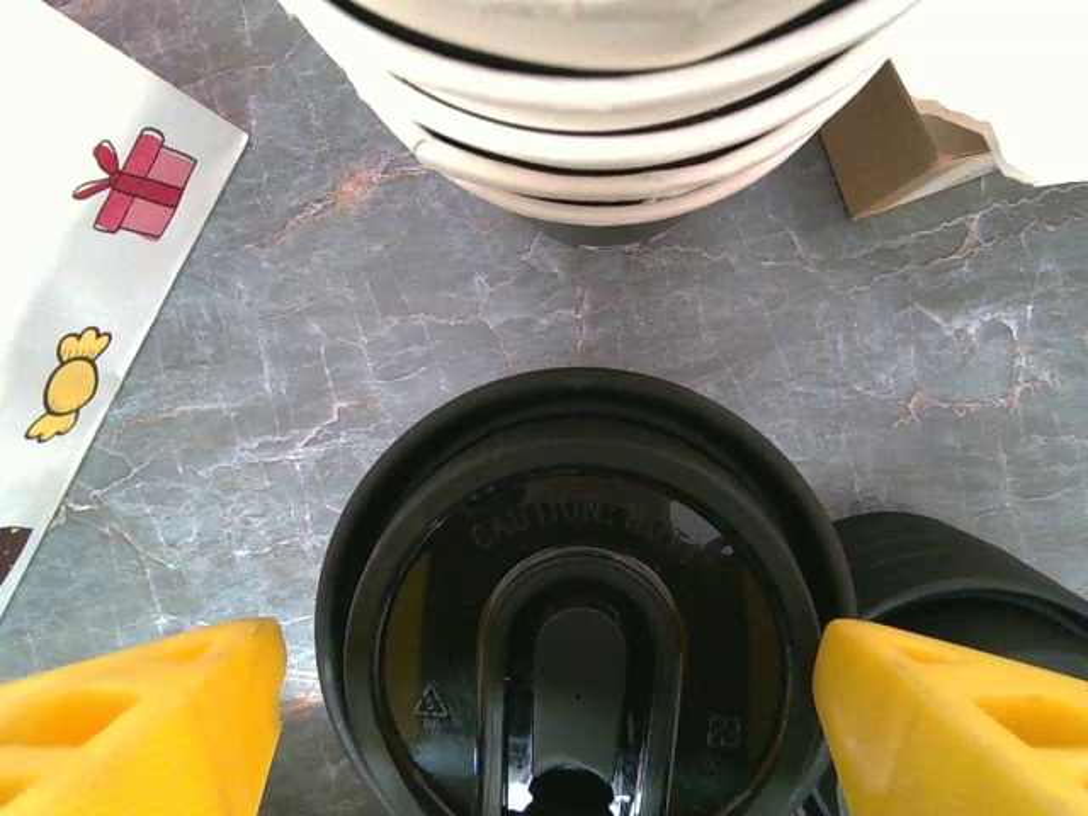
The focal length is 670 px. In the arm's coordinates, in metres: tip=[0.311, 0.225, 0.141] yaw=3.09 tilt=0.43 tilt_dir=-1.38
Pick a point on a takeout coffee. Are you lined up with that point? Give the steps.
Takeout coffee: pixel (578, 629)
Where the gripper would land: (555, 645)
Gap right in the picture ≈ 0.004 m
Gap up in the picture ≈ 0.002 m
Picture right, in the arm's axes = (cos(yaw), sin(yaw)) = (cos(3.09), sin(3.09)) = (-0.999, 0.052)
Picture up, in the arm's axes = (-sin(yaw), cos(yaw)) = (-0.052, -0.999)
Move = gap right × picture right + gap up × picture up = 0.004 × (-0.999, 0.052) + 0.002 × (-0.052, -0.999) = (-0.004, -0.002) m
Target = tip + move = (0.311, 0.225) + (-0.004, -0.002) = (0.307, 0.223) m
Length of the move = √((-0.004)² + (-0.002)²) = 0.004 m
Lined up (within 0.02 m)? 0.004 < 0.02, so yes
